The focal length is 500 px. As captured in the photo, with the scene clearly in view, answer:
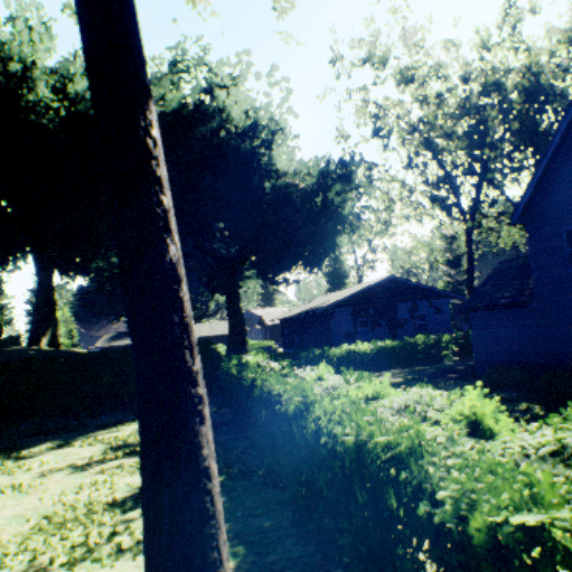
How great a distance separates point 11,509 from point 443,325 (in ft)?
111

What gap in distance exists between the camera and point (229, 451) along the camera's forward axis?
14470 mm

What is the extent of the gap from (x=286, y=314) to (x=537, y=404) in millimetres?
37215

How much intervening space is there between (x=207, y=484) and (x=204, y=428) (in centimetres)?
49

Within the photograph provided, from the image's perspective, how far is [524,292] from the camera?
68.0 feet

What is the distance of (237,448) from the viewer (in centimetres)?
1474

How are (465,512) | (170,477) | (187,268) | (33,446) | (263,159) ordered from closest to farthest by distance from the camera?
(465,512), (170,477), (33,446), (263,159), (187,268)

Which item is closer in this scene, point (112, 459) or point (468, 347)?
point (112, 459)

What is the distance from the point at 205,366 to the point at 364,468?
80.9 feet

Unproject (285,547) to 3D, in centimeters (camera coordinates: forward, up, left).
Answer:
(755, -408, -1)

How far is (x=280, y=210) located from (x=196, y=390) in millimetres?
38519

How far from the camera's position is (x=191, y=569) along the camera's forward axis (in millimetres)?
4248

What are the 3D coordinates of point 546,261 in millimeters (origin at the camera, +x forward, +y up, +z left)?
(19043, 933, -10459)

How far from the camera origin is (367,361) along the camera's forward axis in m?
32.4

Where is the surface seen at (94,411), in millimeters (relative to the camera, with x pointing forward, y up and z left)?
(27771, -6870, 10247)

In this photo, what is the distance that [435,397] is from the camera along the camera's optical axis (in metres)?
5.88

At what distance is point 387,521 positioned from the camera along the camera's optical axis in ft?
15.9

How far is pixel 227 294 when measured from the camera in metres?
46.4

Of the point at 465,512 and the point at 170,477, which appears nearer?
the point at 465,512

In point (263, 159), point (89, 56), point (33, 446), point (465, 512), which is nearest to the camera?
point (465, 512)

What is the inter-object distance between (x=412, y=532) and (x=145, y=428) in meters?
2.58

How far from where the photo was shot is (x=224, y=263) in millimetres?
45463
